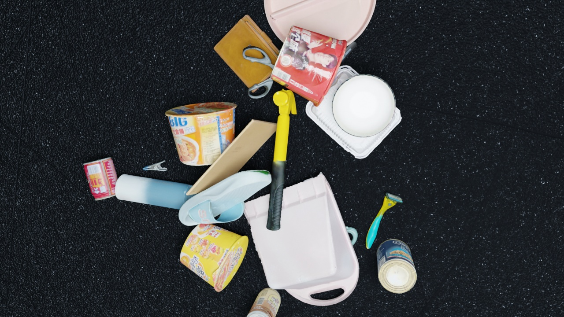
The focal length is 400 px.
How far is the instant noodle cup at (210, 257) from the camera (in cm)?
92.9
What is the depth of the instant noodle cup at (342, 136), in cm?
84.3
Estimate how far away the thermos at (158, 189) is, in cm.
96.2
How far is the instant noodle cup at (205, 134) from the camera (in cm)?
87.7
